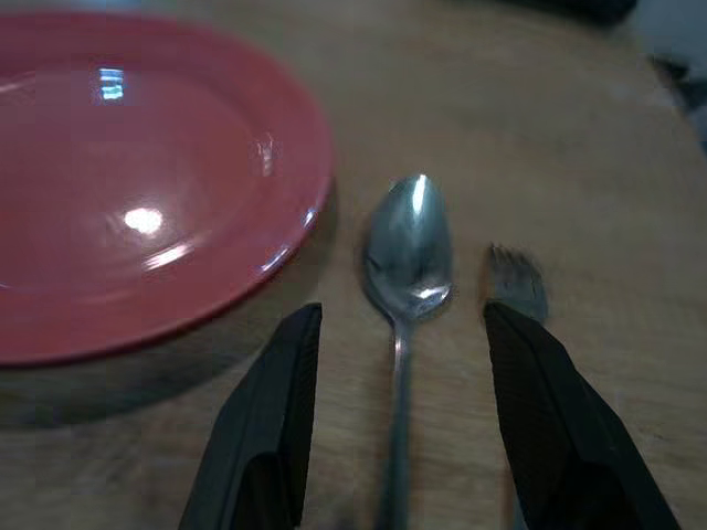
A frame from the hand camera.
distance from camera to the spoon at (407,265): 170 mm
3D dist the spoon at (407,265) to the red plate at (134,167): 122 mm
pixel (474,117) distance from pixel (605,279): 121 mm
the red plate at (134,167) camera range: 190 mm
